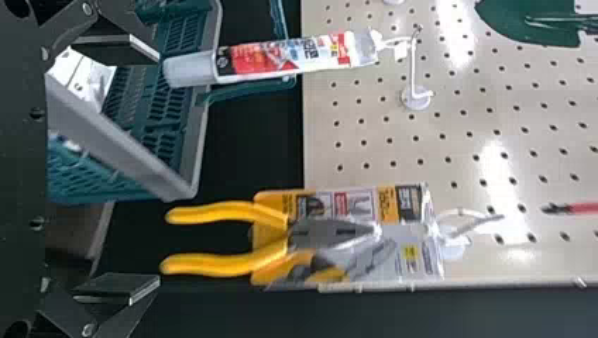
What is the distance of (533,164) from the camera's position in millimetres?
315

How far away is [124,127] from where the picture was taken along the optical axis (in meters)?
0.370

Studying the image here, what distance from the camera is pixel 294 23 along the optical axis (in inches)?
19.20

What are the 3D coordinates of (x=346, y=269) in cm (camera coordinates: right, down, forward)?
(3.0, 7.3, 21.8)

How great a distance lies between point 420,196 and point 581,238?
0.590 ft

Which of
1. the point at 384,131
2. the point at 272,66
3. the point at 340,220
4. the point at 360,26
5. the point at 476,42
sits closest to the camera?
the point at 340,220

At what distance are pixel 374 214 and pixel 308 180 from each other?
0.121 metres

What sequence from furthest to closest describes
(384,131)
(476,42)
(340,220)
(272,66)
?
(476,42) → (384,131) → (272,66) → (340,220)

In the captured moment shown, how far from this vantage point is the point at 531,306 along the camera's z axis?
11.00 inches

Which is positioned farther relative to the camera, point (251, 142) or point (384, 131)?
point (251, 142)

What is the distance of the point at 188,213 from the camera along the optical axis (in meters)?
0.237

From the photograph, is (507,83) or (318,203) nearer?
(318,203)

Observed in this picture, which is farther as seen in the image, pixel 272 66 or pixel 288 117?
pixel 288 117

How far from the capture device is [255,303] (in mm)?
315

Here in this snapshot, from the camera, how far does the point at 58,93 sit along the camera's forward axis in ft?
0.561

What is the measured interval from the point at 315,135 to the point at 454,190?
0.531 ft

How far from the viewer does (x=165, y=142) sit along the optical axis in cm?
35.0

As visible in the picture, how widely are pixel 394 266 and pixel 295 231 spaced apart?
0.243 feet

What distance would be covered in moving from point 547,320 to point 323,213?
0.232 m

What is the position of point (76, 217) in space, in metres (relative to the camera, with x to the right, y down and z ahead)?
(-0.265, 0.059, 0.354)

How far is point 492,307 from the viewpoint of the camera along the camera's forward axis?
28.3cm

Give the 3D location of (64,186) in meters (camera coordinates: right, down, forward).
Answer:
(-0.242, 0.019, 0.307)

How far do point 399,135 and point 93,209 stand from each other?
0.383m
